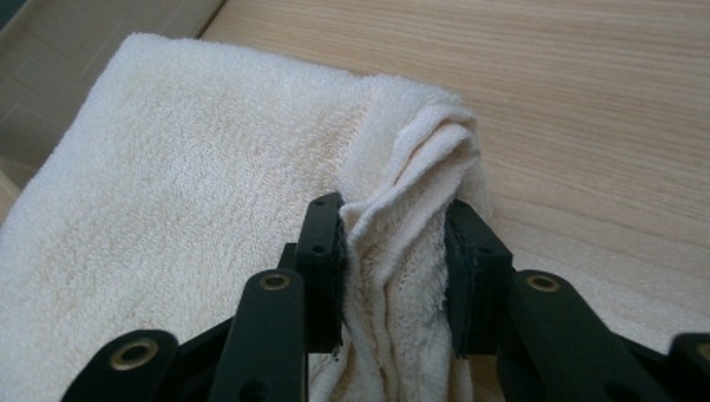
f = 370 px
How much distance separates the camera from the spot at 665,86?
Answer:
~0.113 m.
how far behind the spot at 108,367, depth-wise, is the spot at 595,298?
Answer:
~0.046 m.
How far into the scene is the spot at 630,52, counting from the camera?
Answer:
~0.122 m.
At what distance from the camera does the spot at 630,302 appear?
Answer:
~0.095 m.
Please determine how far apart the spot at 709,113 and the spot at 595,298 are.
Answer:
~0.065 m.
